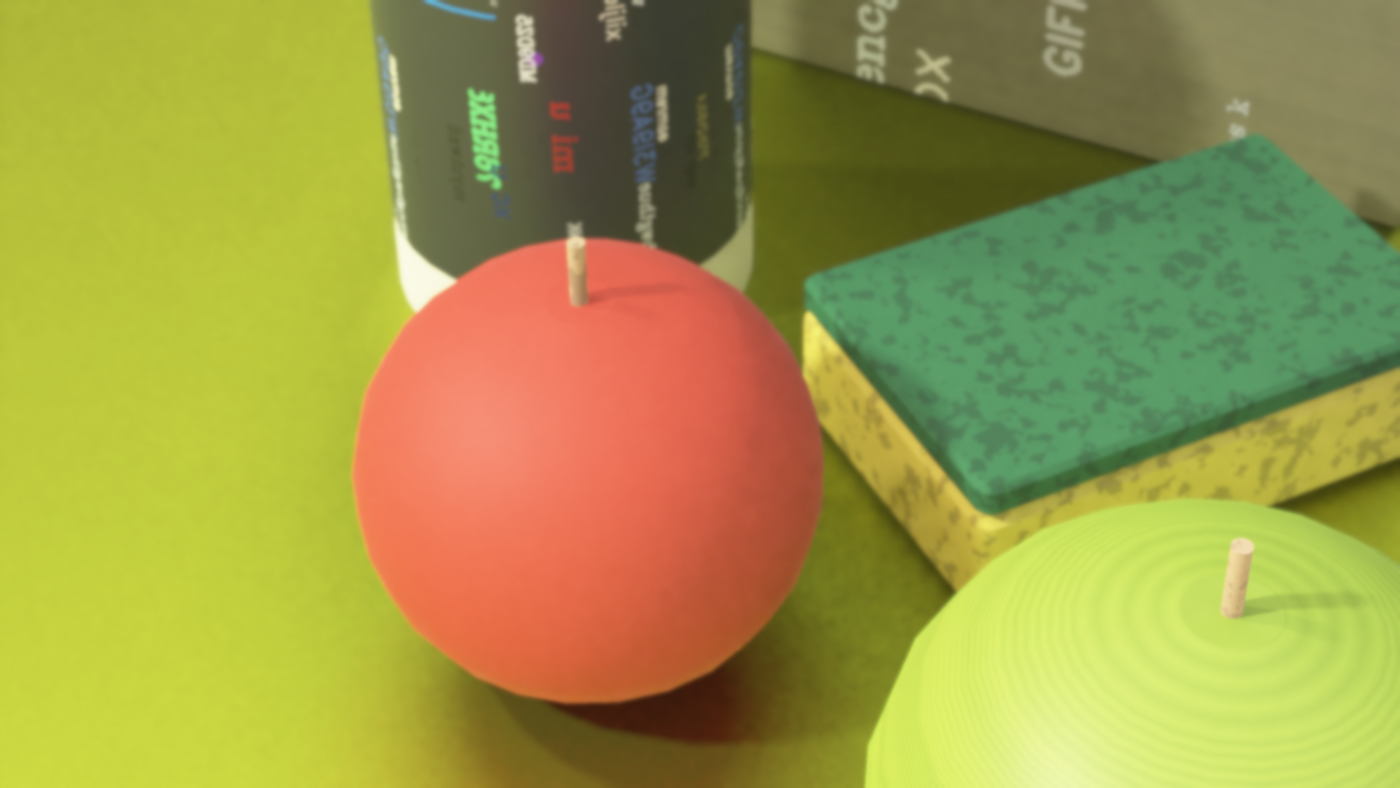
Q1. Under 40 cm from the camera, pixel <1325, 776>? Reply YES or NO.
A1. YES

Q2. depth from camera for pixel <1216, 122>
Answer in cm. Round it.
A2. roughly 48 cm

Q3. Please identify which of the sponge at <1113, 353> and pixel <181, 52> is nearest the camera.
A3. the sponge at <1113, 353>

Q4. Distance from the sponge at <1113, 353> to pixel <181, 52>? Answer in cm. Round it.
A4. roughly 21 cm

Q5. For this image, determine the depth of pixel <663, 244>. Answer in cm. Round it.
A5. roughly 44 cm

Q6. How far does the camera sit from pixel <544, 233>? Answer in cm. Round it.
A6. roughly 43 cm

